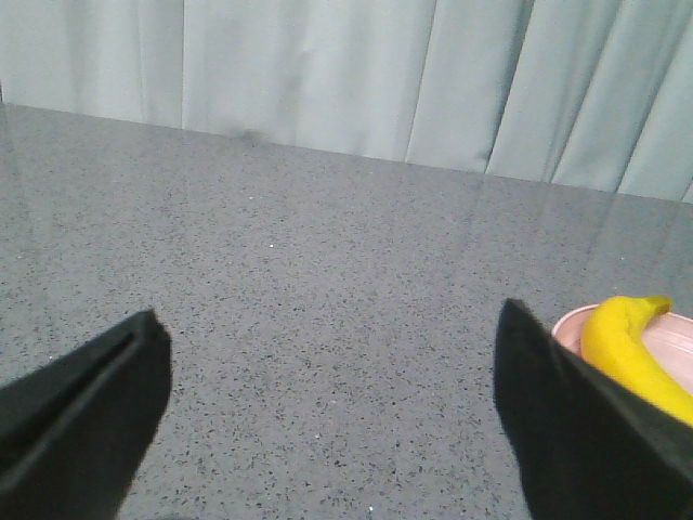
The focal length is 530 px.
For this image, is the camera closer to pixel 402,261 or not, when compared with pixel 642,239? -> yes
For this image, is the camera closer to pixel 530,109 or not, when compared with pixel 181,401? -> no
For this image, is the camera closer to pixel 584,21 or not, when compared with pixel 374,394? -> no
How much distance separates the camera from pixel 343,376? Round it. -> 37cm
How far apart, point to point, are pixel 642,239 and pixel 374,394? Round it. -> 44cm
